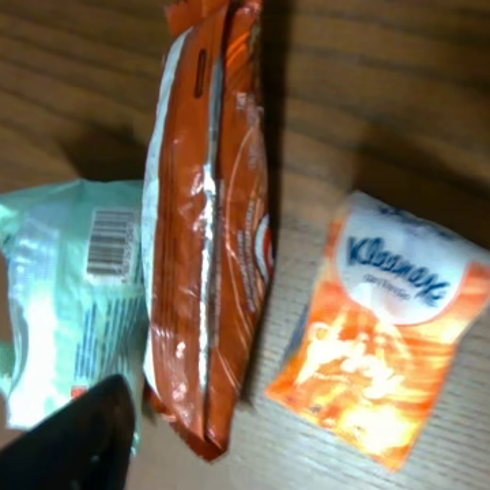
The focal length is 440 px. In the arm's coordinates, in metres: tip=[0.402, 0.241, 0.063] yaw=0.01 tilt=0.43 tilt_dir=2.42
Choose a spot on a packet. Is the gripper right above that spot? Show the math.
Packet: pixel (409, 281)
Where the gripper would land: (344, 345)
Offset right in the picture ≈ 0.018 m
Offset up in the picture ≈ 0.021 m
Picture right, in the arm's axes = (cos(yaw), sin(yaw)) = (cos(0.01), sin(0.01)) = (1.000, 0.010)
Picture up, in the arm's axes = (-sin(yaw), cos(yaw)) = (-0.010, 1.000)
Move = offset right · picture right + offset up · picture up = 0.018 · (1.000, 0.010) + 0.021 · (-0.010, 1.000) = (0.018, 0.021) m
Target = tip + move = (0.402, 0.241) + (0.018, 0.021) = (0.420, 0.262) m
Length of the move = √(0.018² + 0.021²) = 0.028 m
Lined up (within 0.02 m)? 0.028 ≥ 0.02, so no
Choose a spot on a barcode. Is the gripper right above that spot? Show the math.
Barcode: pixel (112, 230)
Where the gripper would land: (344, 345)
Offset right in the picture ≈ -0.084 m
Offset up in the picture ≈ 0.030 m
Picture right, in the arm's axes = (cos(yaw), sin(yaw)) = (cos(0.01), sin(0.01)) = (1.000, 0.010)
Picture up, in the arm's axes = (-sin(yaw), cos(yaw)) = (-0.010, 1.000)
Move = offset right · picture right + offset up · picture up = -0.084 · (1.000, 0.010) + 0.030 · (-0.010, 1.000) = (-0.084, 0.029) m
Target = tip + move = (0.402, 0.241) + (-0.084, 0.029) = (0.318, 0.270) m
Length of the move = √((-0.084)² + 0.029²) = 0.089 m
Lined up (within 0.02 m)? 0.089 ≥ 0.02, so no
